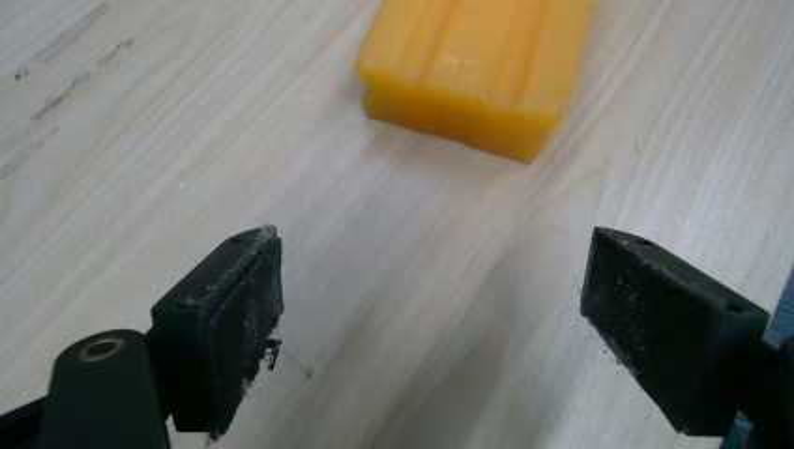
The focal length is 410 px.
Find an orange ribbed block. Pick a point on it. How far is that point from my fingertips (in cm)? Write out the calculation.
Where the fingertips would meet: pixel (431, 251), depth ≈ 11.4 cm
Orange ribbed block: pixel (467, 64), depth ≈ 13.2 cm
Forward = object depth - fingertip depth = 13.2 - 11.4 = 1.8 cm
Right of the fingertips ≈ 1.3 cm
Down from the fingertips ≈ -6.0 cm
Straight-line distance = √(forward² + right² + down²) = √(1.8² + 1.3² + (-6.0)²) = 6.4 cm
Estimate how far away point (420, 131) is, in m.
0.157
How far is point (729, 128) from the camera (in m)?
0.157
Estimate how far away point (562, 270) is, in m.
0.140
